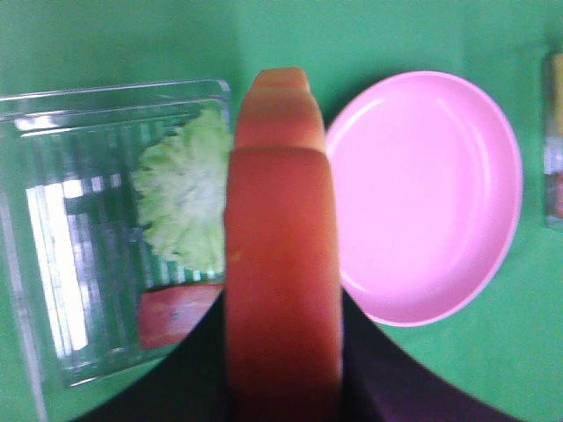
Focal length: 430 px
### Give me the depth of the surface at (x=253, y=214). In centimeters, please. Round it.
7 cm.

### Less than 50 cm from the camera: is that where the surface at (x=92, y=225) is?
Yes.

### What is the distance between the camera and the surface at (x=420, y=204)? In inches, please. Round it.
15 in.

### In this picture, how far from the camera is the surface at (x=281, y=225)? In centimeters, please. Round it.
7 cm.

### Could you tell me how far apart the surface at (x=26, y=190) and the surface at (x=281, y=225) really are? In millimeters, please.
268 mm.

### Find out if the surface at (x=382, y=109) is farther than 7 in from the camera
Yes.

